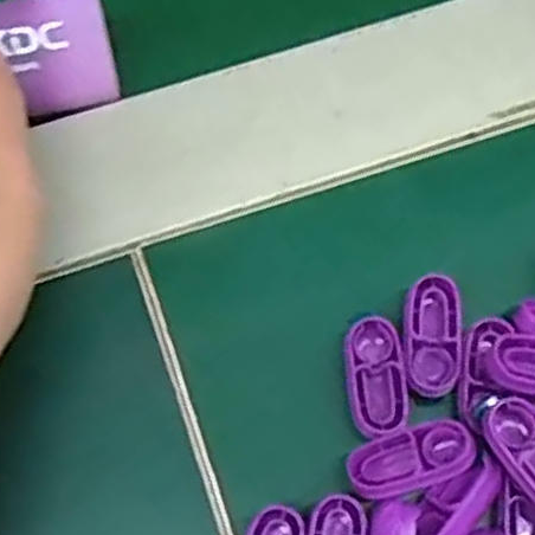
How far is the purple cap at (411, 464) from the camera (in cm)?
22.9
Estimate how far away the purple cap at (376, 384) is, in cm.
23.8
